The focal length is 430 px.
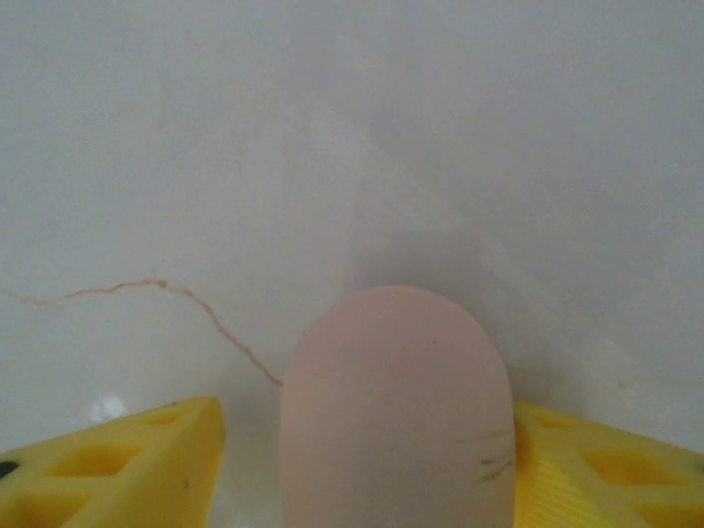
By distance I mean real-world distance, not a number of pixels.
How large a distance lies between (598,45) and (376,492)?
3.94 inches

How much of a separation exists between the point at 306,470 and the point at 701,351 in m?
0.082

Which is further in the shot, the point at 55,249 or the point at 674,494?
the point at 55,249

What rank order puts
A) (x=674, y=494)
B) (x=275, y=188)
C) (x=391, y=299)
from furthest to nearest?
(x=275, y=188) > (x=391, y=299) > (x=674, y=494)

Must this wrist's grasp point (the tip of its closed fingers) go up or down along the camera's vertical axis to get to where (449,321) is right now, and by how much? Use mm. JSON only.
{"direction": "up", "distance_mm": 23}

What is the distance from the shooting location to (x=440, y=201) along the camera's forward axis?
0.314 ft

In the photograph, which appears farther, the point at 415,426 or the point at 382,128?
the point at 382,128

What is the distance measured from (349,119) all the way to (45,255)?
0.085m

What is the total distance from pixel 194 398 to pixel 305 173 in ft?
0.179

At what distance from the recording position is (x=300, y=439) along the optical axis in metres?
0.076

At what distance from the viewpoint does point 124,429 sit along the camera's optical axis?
0.243ft

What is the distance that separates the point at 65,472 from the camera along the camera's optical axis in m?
0.066

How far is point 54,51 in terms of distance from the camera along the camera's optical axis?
112 millimetres

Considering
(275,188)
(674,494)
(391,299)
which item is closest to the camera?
(674,494)

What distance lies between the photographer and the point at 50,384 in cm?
10.9

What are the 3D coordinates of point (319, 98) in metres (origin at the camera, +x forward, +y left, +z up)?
(0.101, 0.007, 0.039)

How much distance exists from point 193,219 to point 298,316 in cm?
3.5

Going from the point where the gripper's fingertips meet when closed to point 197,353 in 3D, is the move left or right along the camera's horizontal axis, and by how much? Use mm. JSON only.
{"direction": "left", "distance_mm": 38}

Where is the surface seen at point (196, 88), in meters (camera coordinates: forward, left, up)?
(0.105, 0.038, 0.043)

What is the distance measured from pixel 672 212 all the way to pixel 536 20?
0.050 metres

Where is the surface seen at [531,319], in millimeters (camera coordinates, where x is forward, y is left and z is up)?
(92, -39, -12)

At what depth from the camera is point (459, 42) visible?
96 mm

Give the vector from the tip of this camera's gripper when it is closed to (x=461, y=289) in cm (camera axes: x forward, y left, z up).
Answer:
(0.1, -2.3, 2.8)

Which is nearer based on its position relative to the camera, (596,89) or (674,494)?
(674,494)

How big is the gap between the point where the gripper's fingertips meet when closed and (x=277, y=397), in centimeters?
1.9

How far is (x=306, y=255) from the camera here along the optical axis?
10.0 centimetres

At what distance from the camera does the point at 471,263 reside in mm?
94
